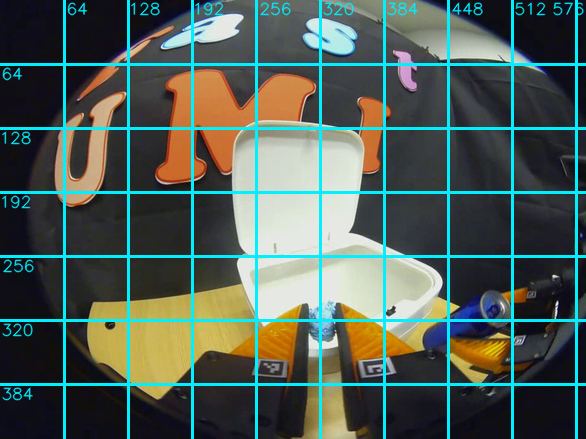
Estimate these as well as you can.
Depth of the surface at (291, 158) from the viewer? 23.4 cm from the camera.
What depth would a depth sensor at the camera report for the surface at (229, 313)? 46.6 cm.
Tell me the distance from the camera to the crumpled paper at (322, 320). Depth: 12.2 cm.
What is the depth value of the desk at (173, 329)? It's roughly 35.1 cm from the lens.
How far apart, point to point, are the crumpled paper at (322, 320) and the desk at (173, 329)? That's roughly 46.7 cm.
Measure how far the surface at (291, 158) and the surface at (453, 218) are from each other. Roughly 55.1 cm.
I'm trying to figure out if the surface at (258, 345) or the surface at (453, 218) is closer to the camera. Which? The nearer one is the surface at (258, 345).
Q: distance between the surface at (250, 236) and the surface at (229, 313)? Around 36.3 cm, point to point.
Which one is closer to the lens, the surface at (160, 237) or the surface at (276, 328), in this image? I'd say the surface at (276, 328).
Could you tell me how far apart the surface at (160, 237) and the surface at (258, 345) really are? Somewhere around 43.7 cm.
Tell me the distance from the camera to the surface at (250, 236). I'd say 25.2 cm.
